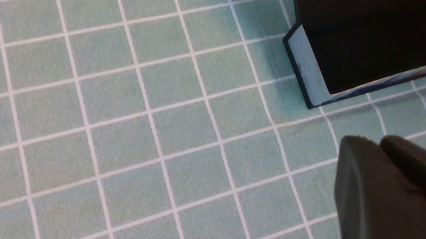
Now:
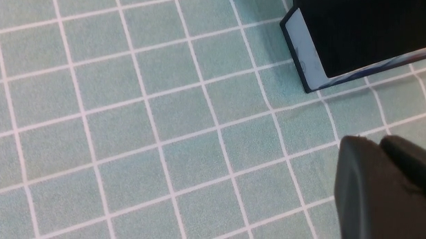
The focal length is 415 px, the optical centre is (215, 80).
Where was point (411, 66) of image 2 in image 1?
[412, 83]
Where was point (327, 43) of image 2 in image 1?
[330, 59]
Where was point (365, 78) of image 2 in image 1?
[367, 95]
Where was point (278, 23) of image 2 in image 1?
[281, 39]
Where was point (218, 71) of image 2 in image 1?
[222, 86]
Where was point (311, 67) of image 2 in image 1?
[313, 84]
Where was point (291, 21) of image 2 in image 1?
[294, 37]
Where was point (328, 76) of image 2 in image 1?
[330, 92]
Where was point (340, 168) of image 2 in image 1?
on the gripper
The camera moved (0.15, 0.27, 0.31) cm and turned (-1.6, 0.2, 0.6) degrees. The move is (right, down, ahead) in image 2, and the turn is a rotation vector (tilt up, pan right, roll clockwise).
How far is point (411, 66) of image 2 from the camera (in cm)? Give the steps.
In image 1: (412, 83)
Lens distortion: small
Without the rotation = (412, 83) rotated by (1.6, -0.2, -0.6) degrees = (410, 69)
Shift in y = 69 - 66 = 3 px, too small to triangulate
Estimated depth ≈ 36.5 cm
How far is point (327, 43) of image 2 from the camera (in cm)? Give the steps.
In image 1: (330, 59)
Lens distortion: small
Without the rotation = (330, 59) rotated by (1.6, -0.2, -0.6) degrees = (328, 46)
Shift in y = 46 - 43 = 3 px, too small to triangulate
Estimated depth ≈ 31.3 cm
